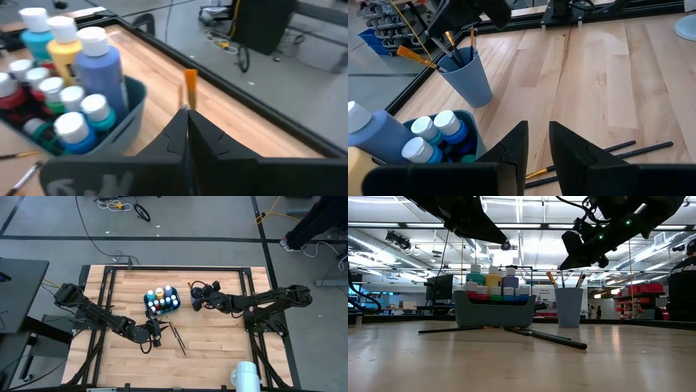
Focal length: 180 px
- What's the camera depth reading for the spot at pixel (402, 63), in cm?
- The depth of the spot at pixel (402, 63) is 280.9 cm.
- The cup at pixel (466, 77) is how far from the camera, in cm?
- By my estimate, the cup at pixel (466, 77) is 31.4 cm from the camera.
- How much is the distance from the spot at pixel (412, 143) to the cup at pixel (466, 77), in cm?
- Measured point to point, the spot at pixel (412, 143) and the cup at pixel (466, 77) are 14.2 cm apart.
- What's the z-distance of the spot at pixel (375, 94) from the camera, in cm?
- The spot at pixel (375, 94) sits 233.3 cm from the camera.
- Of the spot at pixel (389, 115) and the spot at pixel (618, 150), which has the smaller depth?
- Between the spot at pixel (389, 115) and the spot at pixel (618, 150), the one more in the foreground is the spot at pixel (389, 115).
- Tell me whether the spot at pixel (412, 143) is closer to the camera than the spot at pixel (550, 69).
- yes
